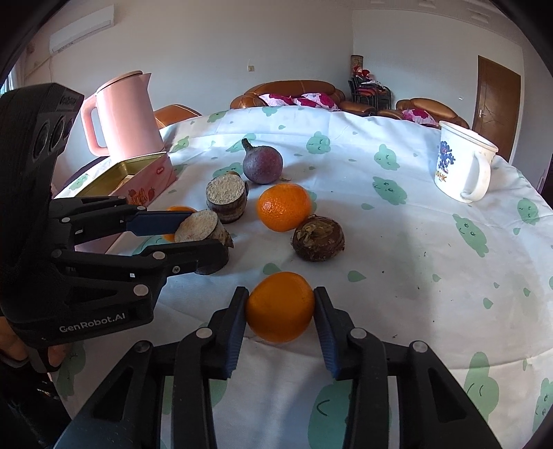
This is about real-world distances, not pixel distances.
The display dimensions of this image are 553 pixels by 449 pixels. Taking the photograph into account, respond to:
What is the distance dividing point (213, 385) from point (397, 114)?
12.073 ft

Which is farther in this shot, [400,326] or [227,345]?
[400,326]

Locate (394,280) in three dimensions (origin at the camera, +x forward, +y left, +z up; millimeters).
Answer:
(140, -86, -32)

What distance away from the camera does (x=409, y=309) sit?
0.12 metres

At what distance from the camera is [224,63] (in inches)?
77.59

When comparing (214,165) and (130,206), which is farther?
(214,165)

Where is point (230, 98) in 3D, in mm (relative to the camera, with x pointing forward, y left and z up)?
(2320, 646, 1840)

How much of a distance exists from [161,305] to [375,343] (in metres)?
0.14

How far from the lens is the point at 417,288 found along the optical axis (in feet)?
0.43

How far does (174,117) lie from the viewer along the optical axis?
3.753ft

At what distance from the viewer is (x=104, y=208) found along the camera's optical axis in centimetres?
11.4

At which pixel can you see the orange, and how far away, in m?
(280, 307), 0.097 m

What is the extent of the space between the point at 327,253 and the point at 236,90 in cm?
298.3

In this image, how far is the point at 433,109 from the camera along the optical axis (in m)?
2.27

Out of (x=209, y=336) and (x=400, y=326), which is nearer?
(x=209, y=336)

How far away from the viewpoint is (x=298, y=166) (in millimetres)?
286

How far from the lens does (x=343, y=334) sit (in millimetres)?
76

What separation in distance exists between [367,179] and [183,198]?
241 millimetres
